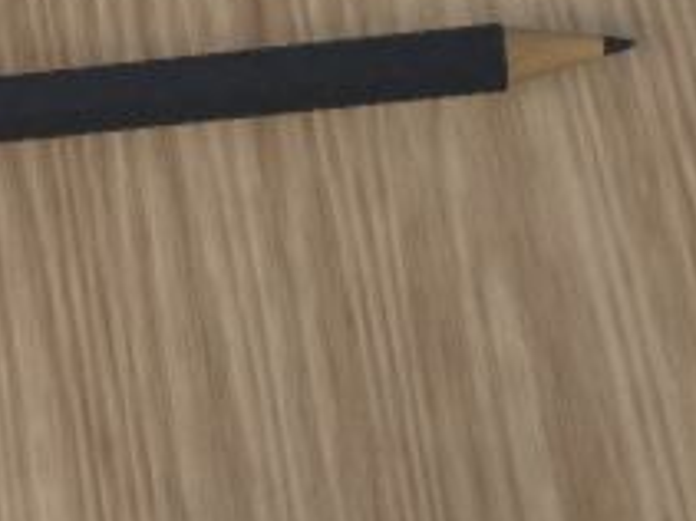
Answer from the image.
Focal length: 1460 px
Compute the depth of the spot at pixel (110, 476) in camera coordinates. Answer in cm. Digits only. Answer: 19.2
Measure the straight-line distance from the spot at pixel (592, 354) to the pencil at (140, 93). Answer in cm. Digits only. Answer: 6.8
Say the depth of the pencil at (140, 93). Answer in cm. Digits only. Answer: 19.2
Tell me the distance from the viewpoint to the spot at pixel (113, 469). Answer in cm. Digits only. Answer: 19.2
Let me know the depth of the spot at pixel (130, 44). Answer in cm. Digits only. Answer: 20.3
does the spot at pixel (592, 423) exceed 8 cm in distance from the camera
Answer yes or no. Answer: yes
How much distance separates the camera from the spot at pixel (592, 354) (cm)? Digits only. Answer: 19.2
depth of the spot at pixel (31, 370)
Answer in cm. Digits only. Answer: 19.5
